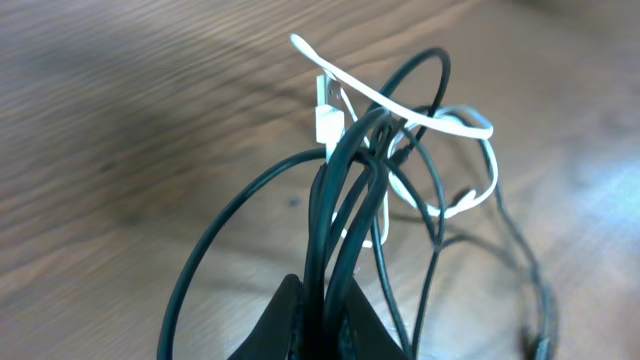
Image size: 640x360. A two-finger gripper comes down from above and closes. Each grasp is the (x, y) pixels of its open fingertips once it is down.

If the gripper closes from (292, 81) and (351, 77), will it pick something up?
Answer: No

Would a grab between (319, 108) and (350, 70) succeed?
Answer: Yes

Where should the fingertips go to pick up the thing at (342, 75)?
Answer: [[300, 100], [337, 60]]

